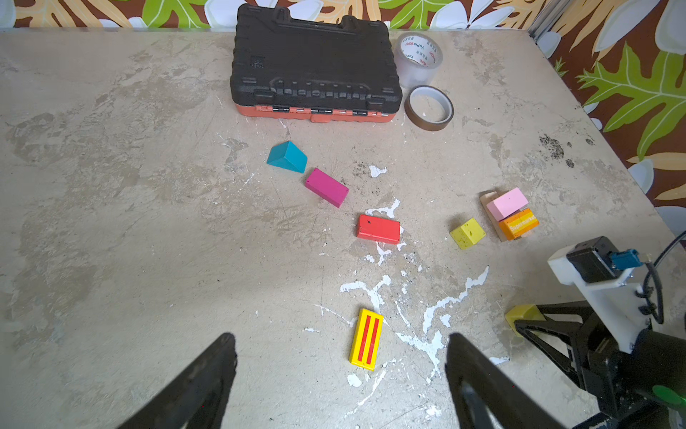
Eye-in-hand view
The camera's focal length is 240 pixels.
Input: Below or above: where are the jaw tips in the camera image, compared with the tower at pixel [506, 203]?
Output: below
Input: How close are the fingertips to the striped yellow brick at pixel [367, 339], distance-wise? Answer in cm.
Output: 21.4 centimeters
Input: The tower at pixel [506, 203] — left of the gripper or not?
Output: no
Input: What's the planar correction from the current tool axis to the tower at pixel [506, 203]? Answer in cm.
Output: right 26.2 centimeters / down 7.0 centimeters
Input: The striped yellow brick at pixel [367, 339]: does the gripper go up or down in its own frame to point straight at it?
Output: down
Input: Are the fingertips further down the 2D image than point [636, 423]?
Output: no
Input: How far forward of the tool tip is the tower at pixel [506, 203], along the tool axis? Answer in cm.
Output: 27.8 centimeters
